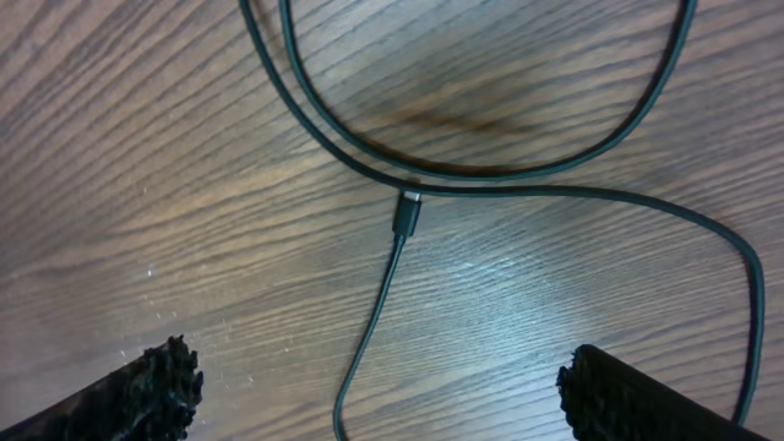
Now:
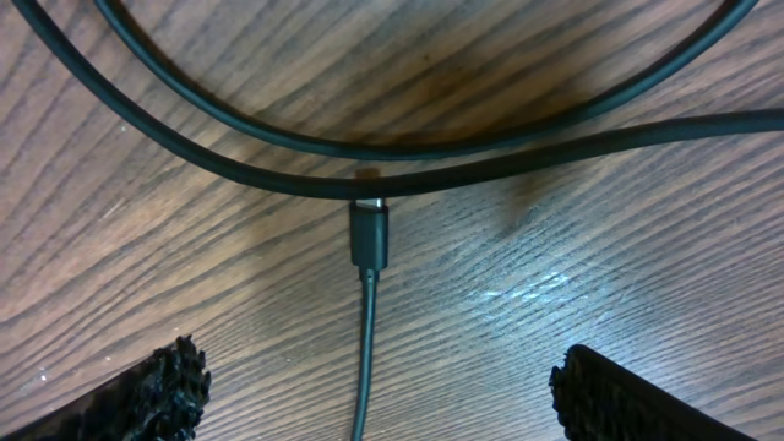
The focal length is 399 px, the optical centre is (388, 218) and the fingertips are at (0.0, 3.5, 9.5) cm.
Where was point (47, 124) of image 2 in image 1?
[226, 111]
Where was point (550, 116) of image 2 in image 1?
[520, 170]
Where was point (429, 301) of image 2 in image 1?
[430, 263]
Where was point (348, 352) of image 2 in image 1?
[371, 288]
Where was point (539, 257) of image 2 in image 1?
[500, 247]
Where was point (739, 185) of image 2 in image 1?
[611, 226]
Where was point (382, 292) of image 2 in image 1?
[403, 252]
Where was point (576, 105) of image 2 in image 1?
[534, 167]
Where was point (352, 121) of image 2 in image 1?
[412, 150]
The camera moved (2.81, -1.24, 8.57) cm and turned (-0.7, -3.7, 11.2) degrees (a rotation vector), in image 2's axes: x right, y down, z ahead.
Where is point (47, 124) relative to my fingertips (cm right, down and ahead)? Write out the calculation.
Match in image 1: (226, 111)
Lens distortion: small
Corrected for the turn = (226, 111) rotated by (0.7, 3.7, -11.2) degrees = (237, 139)
Parallax in x = 237 − 47 = 190 px
Pixels from centre = 237 − 388 = -151 px
Depth = (focal length × move right − pixels from centre × move ahead) ÷ parallax = (399 × 2.81 − (-151) × 8.57) ÷ 190 = (1121.19 − (-1294.07)) ÷ 190 = 2415.26 ÷ 190 = 12.7 cm
Right of the camera ≈ -11.0 cm
Down from the camera ≈ -3.1 cm
From the fingertips = (right, down, depth) − fingertips = (-11.0, -3.1, 12.7) − (0.0, 3.5, 9.5) = (-11.0, -6.6, 3.2) cm
Between the fingers? no
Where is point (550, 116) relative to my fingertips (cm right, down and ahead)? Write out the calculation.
Match in image 1: (520, 170)
Lens distortion: small
Corrected for the turn = (520, 170) rotated by (0.7, 3.7, -11.2) degrees = (537, 136)
Parallax in y = 136 − 116 = 20 px
Pixels from centre = 136 − 218 = -82 px
Depth = (focal length × move down − pixels from centre × move ahead) ÷ parallax = (399 × (-1.24) − (-82) × 8.57) ÷ 20 = (-494.76 − (-702.74)) ÷ 20 = 207.98 ÷ 20 = 10.4 cm
Right of the camera = (x − centre x) × depth ÷ focal length = (550 − 388) × 10.4 ÷ 399 = 4.2 cm
Down from the camera = (y − centre y) × depth ÷ focal length = (116 − 218) × 10.4 ÷ 399 = -2.7 cm
From the fingertips = (right, down, depth) − fingertips = (4.2, -2.7, 10.4) − (0.0, 3.5, 9.5) = (4.2, -6.2, 0.9) cm
Between the fingers? no
